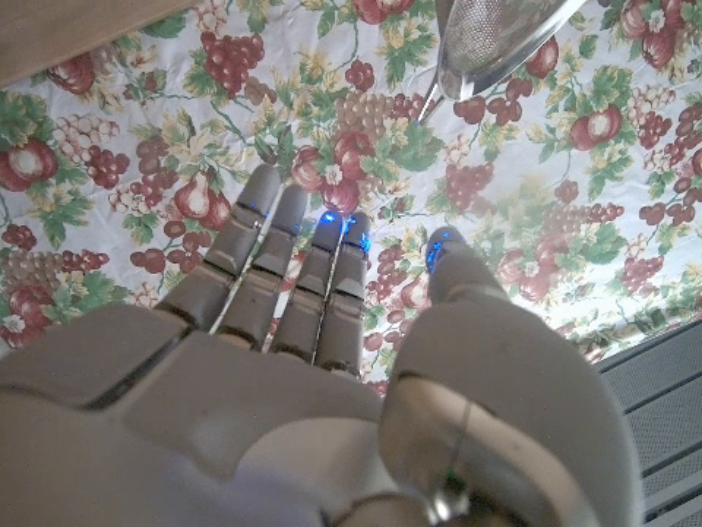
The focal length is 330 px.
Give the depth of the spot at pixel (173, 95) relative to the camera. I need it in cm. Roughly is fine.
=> About 48 cm from the camera.
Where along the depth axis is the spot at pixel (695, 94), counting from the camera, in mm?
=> The camera is 628 mm from the spot at pixel (695, 94).
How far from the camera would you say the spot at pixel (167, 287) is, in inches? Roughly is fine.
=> The camera is 22 in from the spot at pixel (167, 287).
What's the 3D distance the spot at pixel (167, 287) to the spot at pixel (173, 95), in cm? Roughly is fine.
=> 28 cm
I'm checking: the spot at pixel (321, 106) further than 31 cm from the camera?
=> yep
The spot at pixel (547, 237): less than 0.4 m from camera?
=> nope
